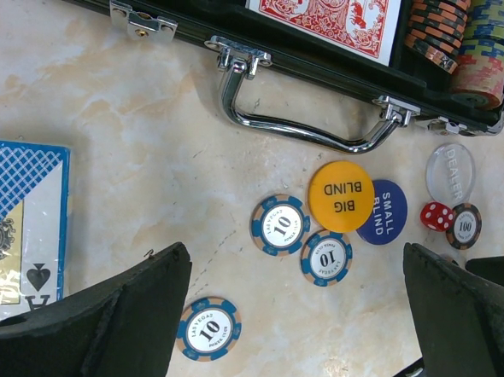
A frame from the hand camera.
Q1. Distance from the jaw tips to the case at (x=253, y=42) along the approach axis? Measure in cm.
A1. I'd say 10 cm.

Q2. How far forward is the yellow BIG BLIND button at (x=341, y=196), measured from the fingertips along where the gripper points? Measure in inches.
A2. 3 in from the fingertips.

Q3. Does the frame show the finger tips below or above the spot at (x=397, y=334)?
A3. The finger tips appear above the spot at (x=397, y=334) in the frame.

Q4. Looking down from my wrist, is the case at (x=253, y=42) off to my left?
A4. Yes

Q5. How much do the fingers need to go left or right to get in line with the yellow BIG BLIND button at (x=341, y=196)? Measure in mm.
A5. About 31 mm to the right.

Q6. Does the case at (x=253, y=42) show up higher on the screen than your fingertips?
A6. Yes.

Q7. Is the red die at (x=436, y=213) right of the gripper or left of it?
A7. I'm going with right.

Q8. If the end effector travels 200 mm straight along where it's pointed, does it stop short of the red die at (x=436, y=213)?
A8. No

